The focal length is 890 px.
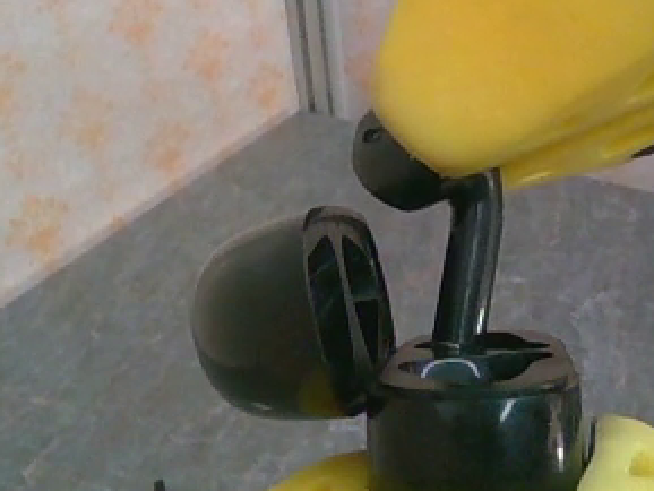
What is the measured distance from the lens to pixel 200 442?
57.8cm

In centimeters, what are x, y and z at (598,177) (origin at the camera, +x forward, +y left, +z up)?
(81.6, -25.7, 6.3)

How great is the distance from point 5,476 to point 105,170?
290 mm

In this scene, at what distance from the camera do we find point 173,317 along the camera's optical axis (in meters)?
0.684

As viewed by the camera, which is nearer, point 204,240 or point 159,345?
point 159,345

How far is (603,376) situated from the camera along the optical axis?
0.578m

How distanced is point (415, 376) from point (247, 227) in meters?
0.693

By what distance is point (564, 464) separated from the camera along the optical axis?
80 millimetres

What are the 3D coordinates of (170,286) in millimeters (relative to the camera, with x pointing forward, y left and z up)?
(717, 118, -30)

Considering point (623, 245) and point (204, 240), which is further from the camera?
point (204, 240)

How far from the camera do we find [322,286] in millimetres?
85

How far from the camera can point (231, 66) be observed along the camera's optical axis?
2.873 feet

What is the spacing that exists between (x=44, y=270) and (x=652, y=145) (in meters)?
0.694

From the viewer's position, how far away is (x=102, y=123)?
2.523ft

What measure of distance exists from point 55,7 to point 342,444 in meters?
0.399

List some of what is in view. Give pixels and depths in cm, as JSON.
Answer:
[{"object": "black stemmed plastic earbud", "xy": [474, 250], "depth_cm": 9.9}]

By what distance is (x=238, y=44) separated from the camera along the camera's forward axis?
34.51 inches
